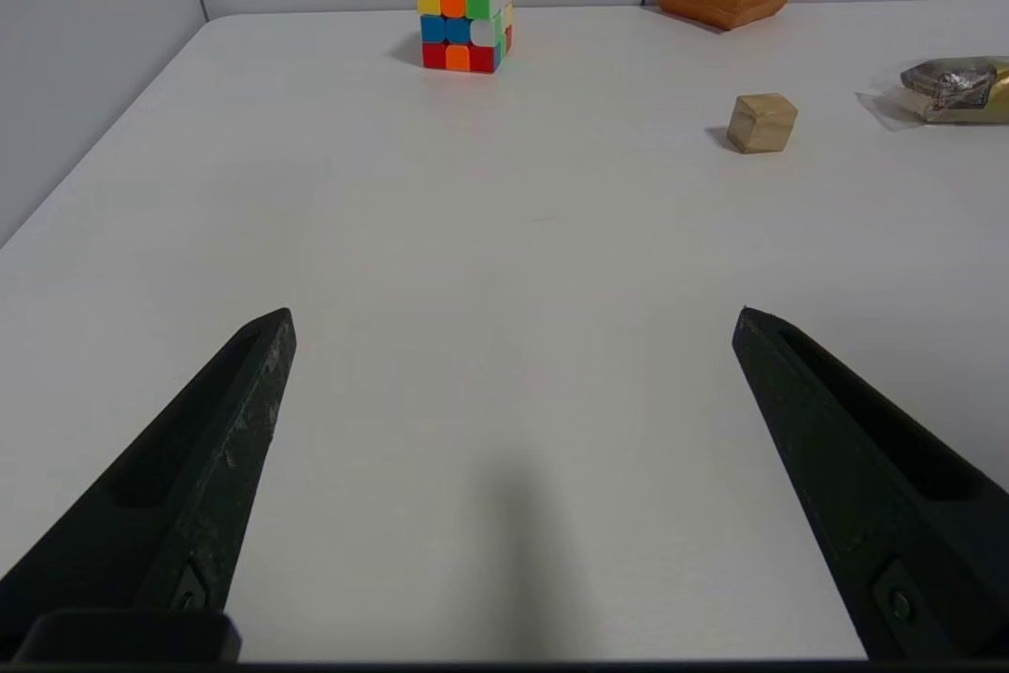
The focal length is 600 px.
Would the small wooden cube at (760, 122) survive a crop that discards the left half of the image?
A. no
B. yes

B. yes

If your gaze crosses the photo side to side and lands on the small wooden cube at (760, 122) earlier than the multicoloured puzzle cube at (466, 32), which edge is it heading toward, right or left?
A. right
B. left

B. left

